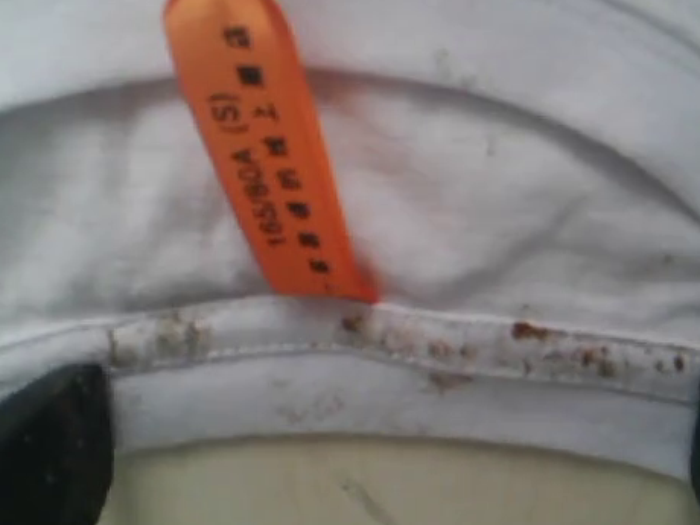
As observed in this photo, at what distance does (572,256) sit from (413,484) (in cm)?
4.8

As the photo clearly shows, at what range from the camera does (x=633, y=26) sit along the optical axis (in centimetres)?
9.7

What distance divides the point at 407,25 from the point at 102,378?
7.0 cm

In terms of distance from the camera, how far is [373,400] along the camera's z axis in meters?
0.122

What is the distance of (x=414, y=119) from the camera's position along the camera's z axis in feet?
0.339

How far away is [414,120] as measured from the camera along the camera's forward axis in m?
0.104

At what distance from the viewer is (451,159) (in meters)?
0.105

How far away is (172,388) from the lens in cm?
12.4

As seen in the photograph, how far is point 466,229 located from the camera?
4.20 inches

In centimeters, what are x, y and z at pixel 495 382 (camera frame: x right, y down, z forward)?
(2.3, 1.9, 11.7)

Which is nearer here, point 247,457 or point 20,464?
point 20,464

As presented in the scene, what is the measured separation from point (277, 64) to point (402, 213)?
0.029m

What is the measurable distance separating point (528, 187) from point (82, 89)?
0.206ft

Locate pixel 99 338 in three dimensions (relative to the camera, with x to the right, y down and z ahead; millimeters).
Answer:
(-39, 12, 121)

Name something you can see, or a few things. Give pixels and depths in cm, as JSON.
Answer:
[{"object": "orange neck tag", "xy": [259, 131], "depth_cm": 9.5}, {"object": "collar", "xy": [419, 361], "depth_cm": 11.5}]

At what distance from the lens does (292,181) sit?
9.9 cm

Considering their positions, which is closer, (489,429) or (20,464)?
(20,464)
